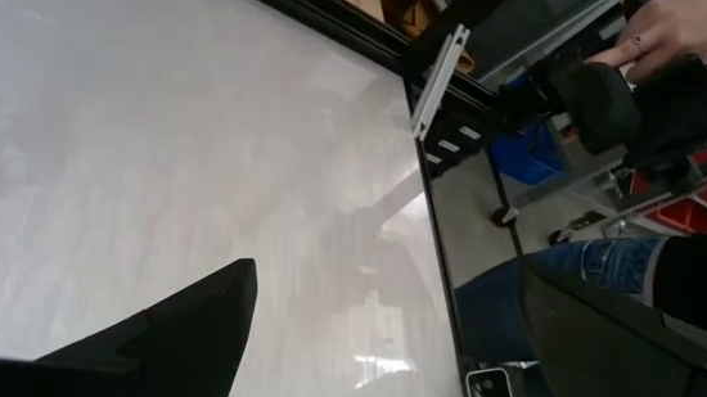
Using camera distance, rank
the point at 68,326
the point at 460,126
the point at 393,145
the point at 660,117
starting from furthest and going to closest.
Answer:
the point at 460,126 > the point at 393,145 > the point at 660,117 > the point at 68,326

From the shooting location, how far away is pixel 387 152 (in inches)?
19.60

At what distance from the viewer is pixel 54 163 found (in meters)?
0.263

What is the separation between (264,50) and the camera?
0.443 metres

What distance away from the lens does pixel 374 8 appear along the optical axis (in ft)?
2.139

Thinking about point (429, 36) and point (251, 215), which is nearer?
point (251, 215)

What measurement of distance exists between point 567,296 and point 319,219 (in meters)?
0.309

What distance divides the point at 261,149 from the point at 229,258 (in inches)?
4.44

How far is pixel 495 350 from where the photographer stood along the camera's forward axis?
44.6 cm

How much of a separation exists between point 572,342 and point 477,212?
6.694 ft

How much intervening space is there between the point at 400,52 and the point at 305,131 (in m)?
0.273

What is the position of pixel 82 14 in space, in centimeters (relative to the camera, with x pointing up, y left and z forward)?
(14.7, 21.6, 32.5)

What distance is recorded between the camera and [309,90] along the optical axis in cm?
45.9

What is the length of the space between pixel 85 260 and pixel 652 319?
0.924ft

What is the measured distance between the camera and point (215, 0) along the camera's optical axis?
43.1 centimetres

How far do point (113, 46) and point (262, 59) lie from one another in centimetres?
14.6

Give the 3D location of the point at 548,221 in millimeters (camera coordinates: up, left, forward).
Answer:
(-136, -1138, 2444)

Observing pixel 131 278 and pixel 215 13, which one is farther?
pixel 215 13

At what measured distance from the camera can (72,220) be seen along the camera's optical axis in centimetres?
25.6

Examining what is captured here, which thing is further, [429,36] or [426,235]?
[429,36]

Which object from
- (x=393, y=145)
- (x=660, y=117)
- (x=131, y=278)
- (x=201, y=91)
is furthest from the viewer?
(x=393, y=145)

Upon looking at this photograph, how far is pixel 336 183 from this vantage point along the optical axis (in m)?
0.420

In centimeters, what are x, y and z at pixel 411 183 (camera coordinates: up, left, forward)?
(1.8, -7.0, 50.0)
